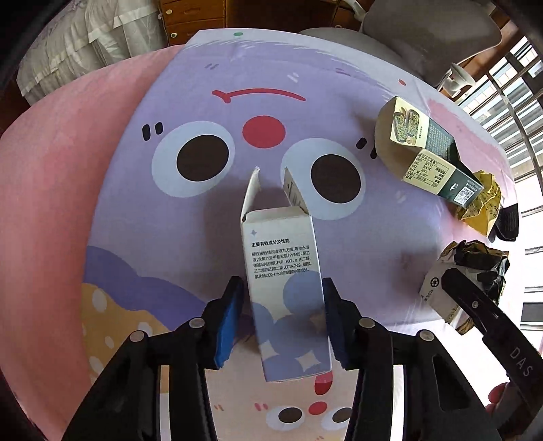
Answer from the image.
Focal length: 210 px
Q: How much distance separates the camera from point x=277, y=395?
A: Somewhere near 13.0 cm.
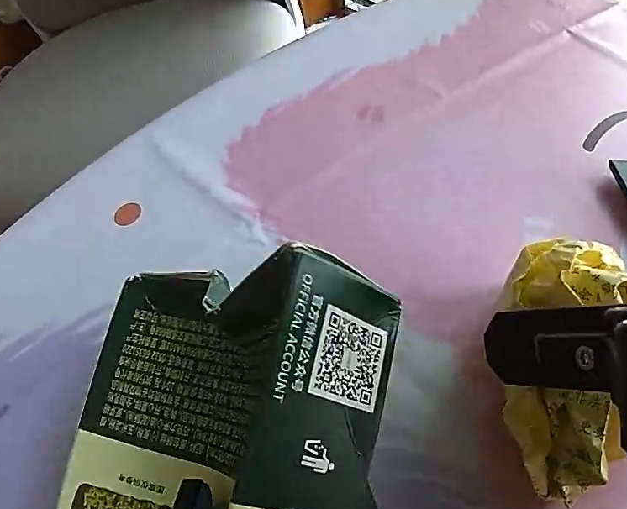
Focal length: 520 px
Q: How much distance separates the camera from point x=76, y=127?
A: Somewhere near 68.7 cm.
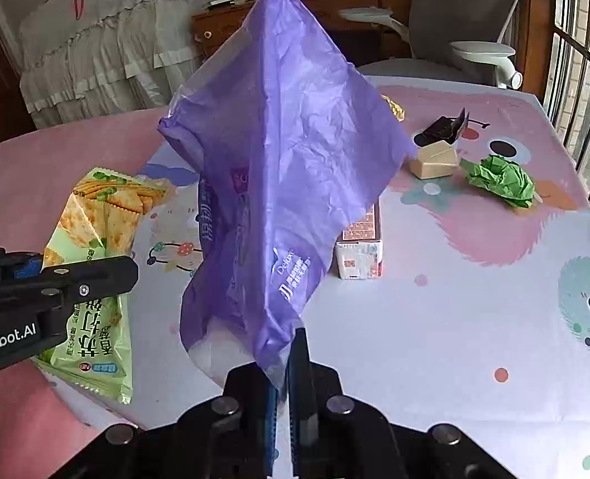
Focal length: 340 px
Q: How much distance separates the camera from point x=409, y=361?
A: Somewhere near 26.2 cm.
